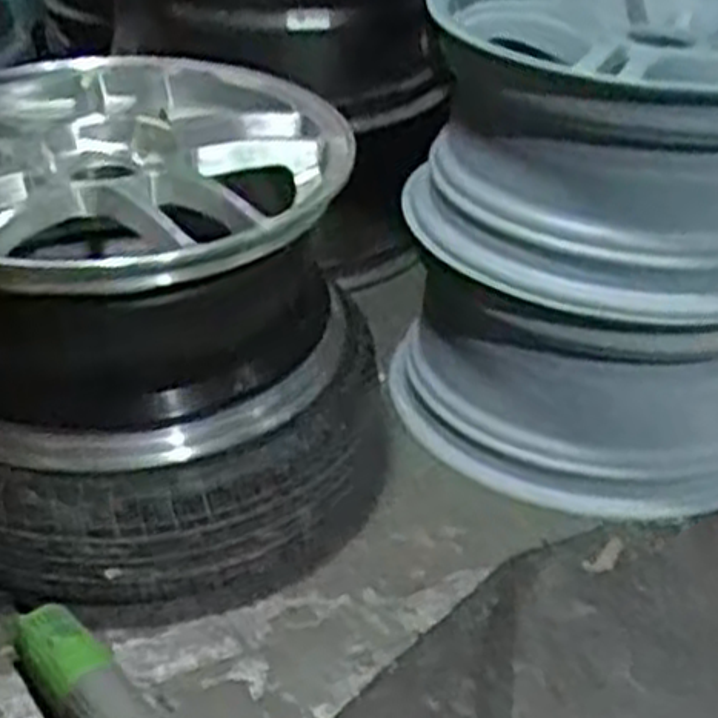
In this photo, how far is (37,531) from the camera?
3.112ft

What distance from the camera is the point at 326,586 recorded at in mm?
1047

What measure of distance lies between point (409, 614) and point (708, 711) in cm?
26.0

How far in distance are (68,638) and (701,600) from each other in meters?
0.573

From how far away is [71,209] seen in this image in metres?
0.953

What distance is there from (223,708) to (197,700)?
2.5 centimetres

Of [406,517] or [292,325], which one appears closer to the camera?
[292,325]

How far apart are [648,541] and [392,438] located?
0.292 metres

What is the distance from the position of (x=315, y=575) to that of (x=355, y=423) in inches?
5.95

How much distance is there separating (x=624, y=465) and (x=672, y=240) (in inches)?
9.56

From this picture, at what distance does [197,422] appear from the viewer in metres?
0.974

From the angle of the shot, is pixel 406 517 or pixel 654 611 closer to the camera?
pixel 654 611

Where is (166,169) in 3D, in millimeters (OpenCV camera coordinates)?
(-174, -172, 1016)

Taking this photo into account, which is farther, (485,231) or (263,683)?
(485,231)

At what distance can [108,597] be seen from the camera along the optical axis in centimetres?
99.9

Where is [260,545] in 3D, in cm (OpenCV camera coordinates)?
(-9.0, 17.1, 102.7)

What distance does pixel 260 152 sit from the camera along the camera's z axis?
1.074 meters

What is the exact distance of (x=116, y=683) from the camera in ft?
2.869

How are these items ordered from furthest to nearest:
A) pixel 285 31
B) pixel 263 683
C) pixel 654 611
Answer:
pixel 285 31 > pixel 654 611 > pixel 263 683

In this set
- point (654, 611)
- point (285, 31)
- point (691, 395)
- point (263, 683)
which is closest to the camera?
point (263, 683)

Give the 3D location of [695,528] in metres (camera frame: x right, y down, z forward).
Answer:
(0.336, 0.170, 1.150)

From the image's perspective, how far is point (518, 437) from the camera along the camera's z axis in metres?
1.221

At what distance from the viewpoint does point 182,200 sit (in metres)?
1.023
